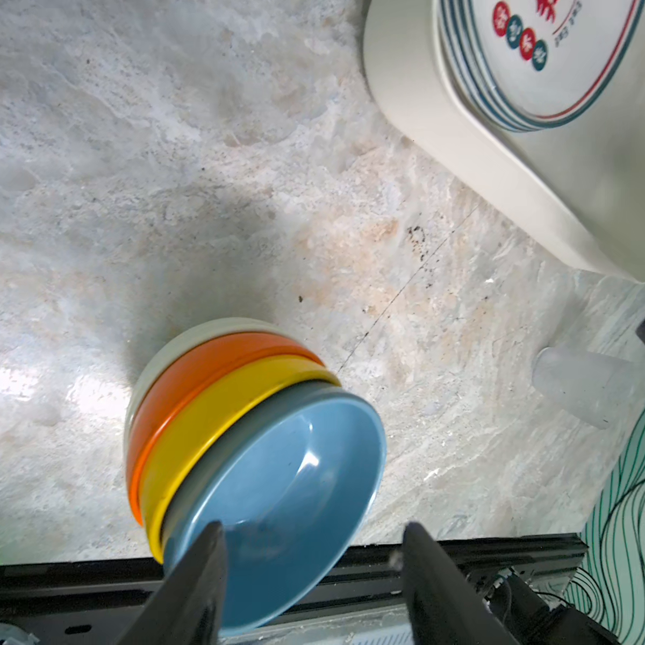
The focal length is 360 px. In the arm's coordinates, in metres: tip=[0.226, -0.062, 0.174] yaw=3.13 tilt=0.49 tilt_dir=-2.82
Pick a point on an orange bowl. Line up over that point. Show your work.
Orange bowl: at (229, 352)
Going straight down, the gripper lands at: (252, 443)
Gap right in the picture ~ 0.004 m
Gap up in the picture ~ 0.020 m
Picture right, in the arm's axes = (cos(yaw), sin(yaw)) = (cos(3.13), sin(3.13)) = (-1.000, 0.012)
Picture up, in the arm's axes = (-sin(yaw), cos(yaw)) = (-0.012, -1.000)
Move = gap right * picture right + gap up * picture up = 0.004 * (-1.000, 0.012) + 0.020 * (-0.012, -1.000) = (-0.004, -0.020) m
Goal = tip + move = (0.226, -0.062) + (-0.004, -0.020) = (0.222, -0.082) m
Distance to move = sqrt((-0.004)**2 + (-0.020)**2) = 0.02040 m
Already lined up (within 0.02 m)? 0.02040 >= 0.02, so no
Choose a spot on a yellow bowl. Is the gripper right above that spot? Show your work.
Yellow bowl: at (265, 377)
Going straight down, the gripper lands at: (252, 443)
Gap right in the picture ~ 0.013 m
Gap up in the picture ~ 0.015 m
Picture right, in the arm's axes = (cos(yaw), sin(yaw)) = (cos(3.13), sin(3.13)) = (-1.000, 0.012)
Picture up, in the arm's axes = (-sin(yaw), cos(yaw)) = (-0.012, -1.000)
Move = gap right * picture right + gap up * picture up = 0.013 * (-1.000, 0.012) + 0.015 * (-0.012, -1.000) = (-0.013, -0.015) m
Goal = tip + move = (0.226, -0.062) + (-0.013, -0.015) = (0.213, -0.077) m
Distance to move = sqrt((-0.013)**2 + (-0.015)**2) = 0.01985 m
Lined up (within 0.02 m)? 0.01985 < 0.02, so yes
